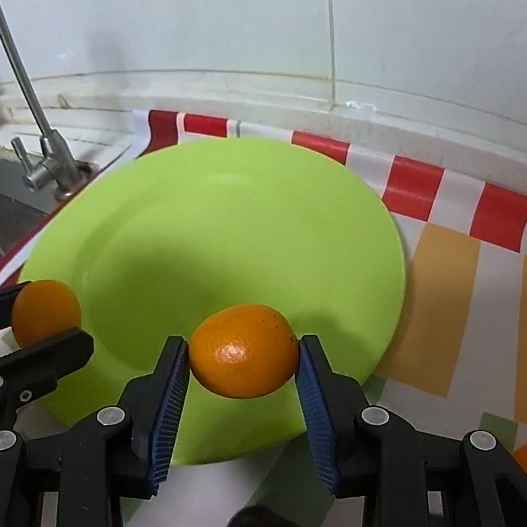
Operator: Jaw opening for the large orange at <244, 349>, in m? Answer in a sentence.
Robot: My estimate is 0.034 m.
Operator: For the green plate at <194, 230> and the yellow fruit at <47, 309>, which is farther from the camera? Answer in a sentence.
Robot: The green plate is the farther one.
